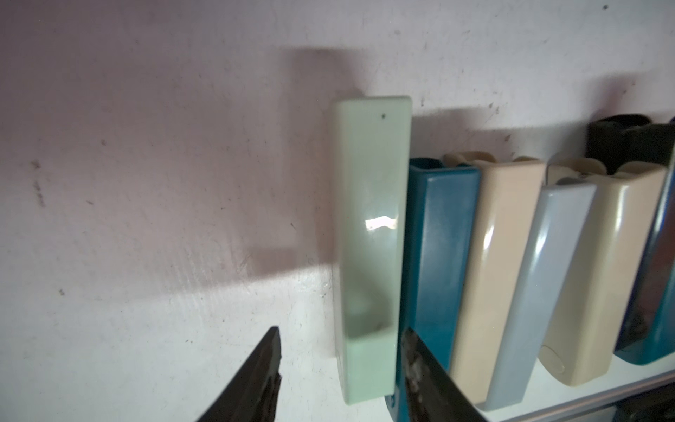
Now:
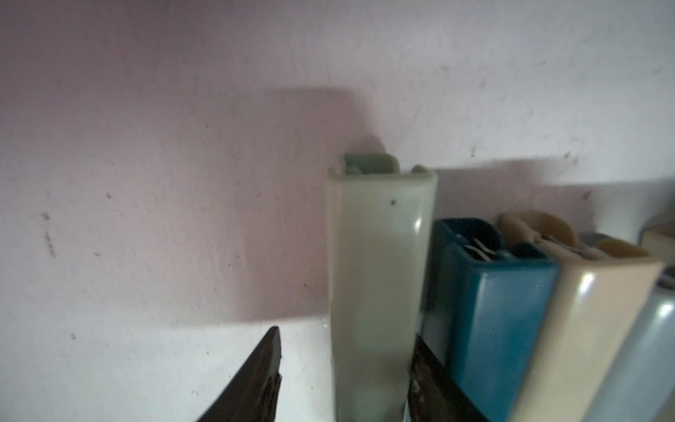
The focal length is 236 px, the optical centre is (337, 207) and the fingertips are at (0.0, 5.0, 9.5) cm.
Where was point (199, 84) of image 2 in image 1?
[193, 39]
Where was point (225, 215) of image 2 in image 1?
[218, 159]
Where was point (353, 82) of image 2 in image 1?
[326, 41]
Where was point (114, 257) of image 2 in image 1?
[108, 205]
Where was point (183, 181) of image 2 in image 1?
[178, 128]
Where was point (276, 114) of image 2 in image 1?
[263, 67]
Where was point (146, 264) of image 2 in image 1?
[140, 210]
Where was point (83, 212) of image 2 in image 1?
[77, 160]
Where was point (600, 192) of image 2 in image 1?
[516, 135]
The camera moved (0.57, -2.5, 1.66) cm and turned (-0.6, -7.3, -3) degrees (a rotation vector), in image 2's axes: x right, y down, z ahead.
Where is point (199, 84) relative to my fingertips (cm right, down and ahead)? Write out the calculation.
Match in image 1: (193, 39)
Lens distortion: small, but non-square pixels can throw off triangulation
Estimated depth ≈ 7.6 cm
Right of the camera ≈ -4.5 cm
Down from the camera ≈ -3.7 cm
Offset = (right, down, depth) − fingertips = (-4.5, -3.7, 7.6) − (0.0, 5.0, 9.5) = (-4.5, -8.7, -1.9) cm
Between the fingers? no
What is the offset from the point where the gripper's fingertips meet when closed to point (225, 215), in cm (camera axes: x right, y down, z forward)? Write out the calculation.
Match in image 1: (218, 159)
Lens distortion: small
Without the rotation = (218, 159) rotated by (0.6, 7.3, 3) degrees = (256, 154)
Parallax in y = 154 − 215 = -61 px
Pixels from centre = 154 − 207 = -53 px
Depth = (focal length × move down − pixels from centre × move ahead) / parallax = (236 × (-2.5) − (-53) × 1.66) / (-61) = (-590 − (-87.98)) / (-61) = -502.02 / (-61) = 8.2 cm
Right of the camera = (x − centre x) × depth / focal length = (225 − 337) × 8.2 / 236 = -3.9 cm
Down from the camera = (y − centre y) × depth / focal length = (215 − 207) × 8.2 / 236 = 0.3 cm
Offset = (right, down, depth) − fingertips = (-3.9, 0.3, 8.2) − (0.0, 5.0, 9.5) = (-3.9, -4.7, -1.3) cm
Between the fingers? no
